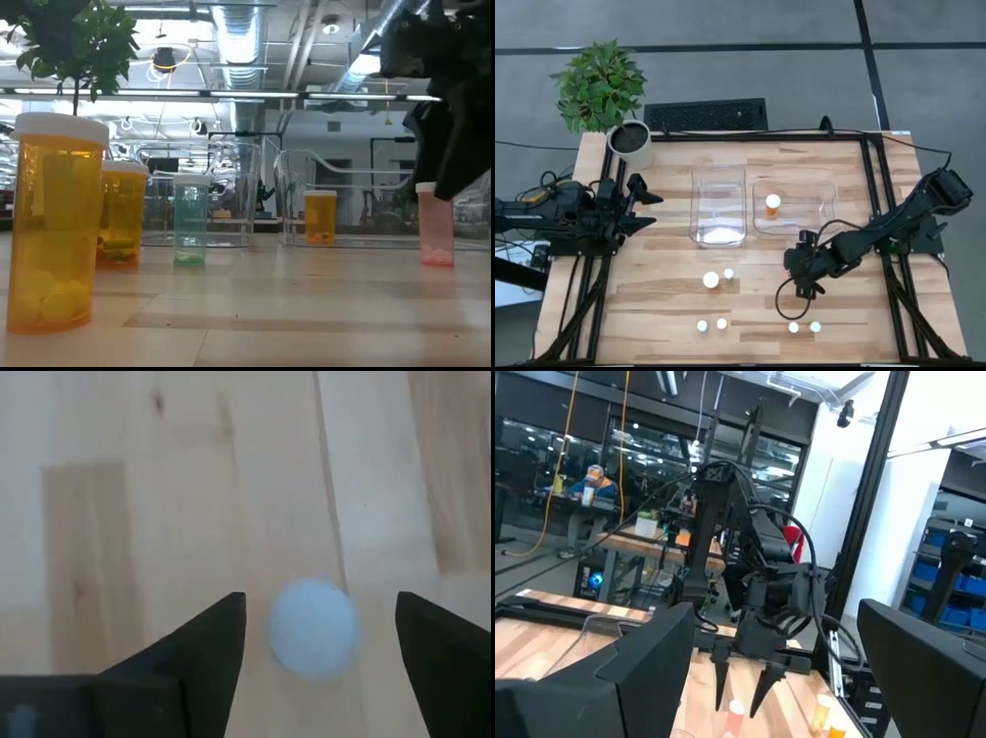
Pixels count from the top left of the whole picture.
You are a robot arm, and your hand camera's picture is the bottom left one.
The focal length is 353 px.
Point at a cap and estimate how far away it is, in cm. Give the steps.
Pixel: (312, 625)
Edge pixels: (293, 671), (333, 584)
Apparent span = sqrt((333 - 293)**2 + (671 - 584)**2) = 96 px
Actual span ~ 2.7 cm
Distance from the camera = focal length * actual span / apparent span = 353 * 2.7 / 96 = 9.9 cm
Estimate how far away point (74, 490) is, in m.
0.16
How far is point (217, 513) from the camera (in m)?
0.16
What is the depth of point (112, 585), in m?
0.16
